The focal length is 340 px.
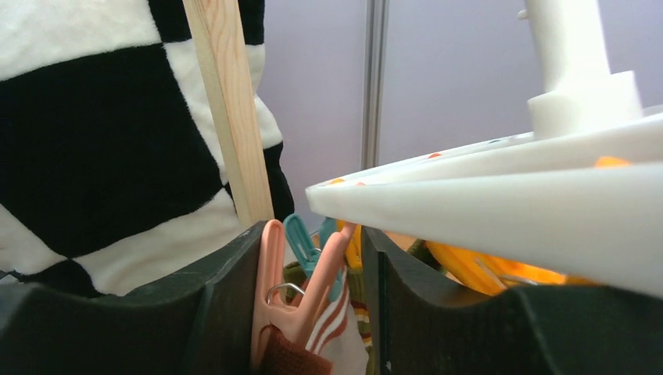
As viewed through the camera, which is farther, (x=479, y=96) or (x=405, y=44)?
(x=405, y=44)

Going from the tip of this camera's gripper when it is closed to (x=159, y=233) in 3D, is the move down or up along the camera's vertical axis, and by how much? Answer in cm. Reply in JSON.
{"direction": "down", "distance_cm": 2.6}

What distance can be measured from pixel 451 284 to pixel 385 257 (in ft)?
0.078

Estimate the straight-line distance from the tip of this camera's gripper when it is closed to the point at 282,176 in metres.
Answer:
0.364

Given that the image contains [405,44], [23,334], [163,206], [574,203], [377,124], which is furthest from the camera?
[377,124]

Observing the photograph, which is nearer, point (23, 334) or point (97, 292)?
point (23, 334)

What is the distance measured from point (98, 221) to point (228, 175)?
168 millimetres

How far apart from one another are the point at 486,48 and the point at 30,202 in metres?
0.600

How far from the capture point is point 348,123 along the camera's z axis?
745mm

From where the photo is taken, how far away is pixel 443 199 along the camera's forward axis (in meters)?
0.080

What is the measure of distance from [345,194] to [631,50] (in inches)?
19.10

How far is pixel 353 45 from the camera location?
659mm

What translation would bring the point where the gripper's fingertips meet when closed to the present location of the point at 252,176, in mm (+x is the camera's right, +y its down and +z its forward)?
(-40, -25, 55)

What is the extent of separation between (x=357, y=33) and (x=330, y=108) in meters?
0.154

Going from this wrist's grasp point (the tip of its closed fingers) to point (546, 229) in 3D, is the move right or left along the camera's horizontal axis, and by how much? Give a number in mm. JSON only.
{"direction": "right", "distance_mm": 44}

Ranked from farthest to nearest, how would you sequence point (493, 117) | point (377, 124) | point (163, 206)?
point (377, 124)
point (493, 117)
point (163, 206)

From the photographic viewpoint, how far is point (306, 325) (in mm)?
117

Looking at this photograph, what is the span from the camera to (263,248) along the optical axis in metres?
0.121

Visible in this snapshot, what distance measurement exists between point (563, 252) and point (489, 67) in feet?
1.858

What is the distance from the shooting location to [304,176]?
0.734m

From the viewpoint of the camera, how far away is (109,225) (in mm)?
293

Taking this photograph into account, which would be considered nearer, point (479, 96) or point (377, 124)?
point (479, 96)

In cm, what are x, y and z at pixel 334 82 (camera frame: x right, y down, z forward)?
(1.2, -20.6, 67.2)

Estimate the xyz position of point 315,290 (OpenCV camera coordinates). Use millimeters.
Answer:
(-5, 38, 121)

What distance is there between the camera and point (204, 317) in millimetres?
66

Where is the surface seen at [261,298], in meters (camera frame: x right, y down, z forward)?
(-0.023, 0.039, 0.115)

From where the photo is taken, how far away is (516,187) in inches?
2.45
